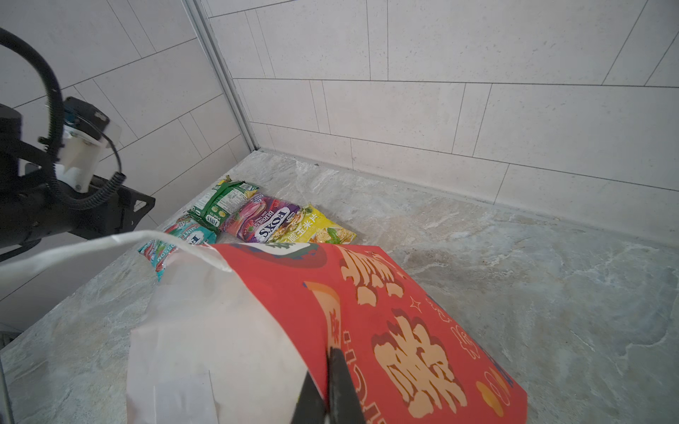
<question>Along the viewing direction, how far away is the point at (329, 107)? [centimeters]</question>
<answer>~59 cm</answer>
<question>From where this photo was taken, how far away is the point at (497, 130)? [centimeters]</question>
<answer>~41 cm</answer>
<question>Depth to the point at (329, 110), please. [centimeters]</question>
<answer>~59 cm</answer>
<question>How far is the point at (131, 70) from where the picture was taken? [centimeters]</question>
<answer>~56 cm</answer>
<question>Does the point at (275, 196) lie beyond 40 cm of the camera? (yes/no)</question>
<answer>yes</answer>
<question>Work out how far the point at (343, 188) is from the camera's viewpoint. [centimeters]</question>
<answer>~59 cm</answer>
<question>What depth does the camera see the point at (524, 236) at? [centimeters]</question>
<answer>~41 cm</answer>
